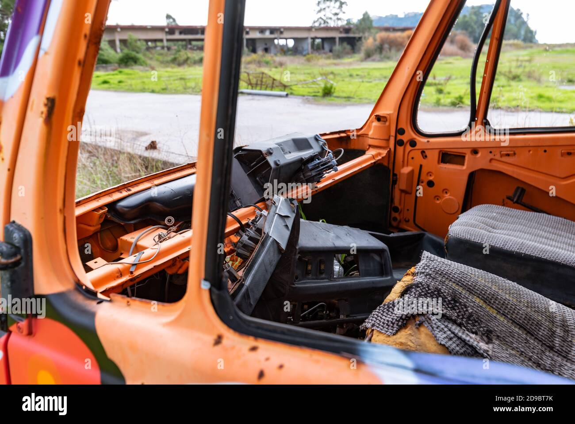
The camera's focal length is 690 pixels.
Between the black plastic dashboard panel at (156, 203) and the yellow foam padding at (409, 330), the distance is 1.07 m.
Between the surface at (239, 361) and the surface at (466, 165), the distance is 1.82 m.
Between the surface at (120, 227) and the surface at (562, 64), the distance is 1.93 m.
